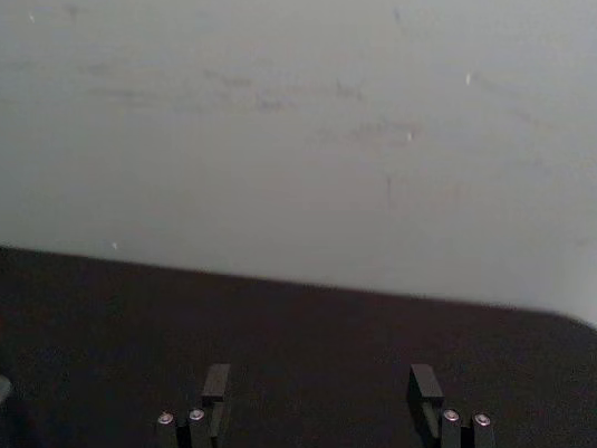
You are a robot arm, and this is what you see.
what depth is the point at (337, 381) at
31.2 cm
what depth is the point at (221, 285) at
40.1 cm
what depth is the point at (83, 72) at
36.0 cm
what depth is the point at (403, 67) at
34.7 cm
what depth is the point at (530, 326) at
39.7 cm
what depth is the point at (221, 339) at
33.7 cm
